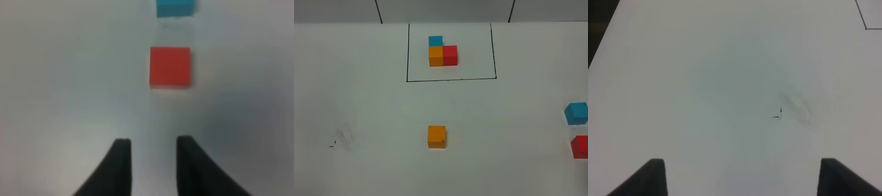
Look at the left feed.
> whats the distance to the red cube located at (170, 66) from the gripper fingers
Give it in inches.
About 7.6 inches straight-line.
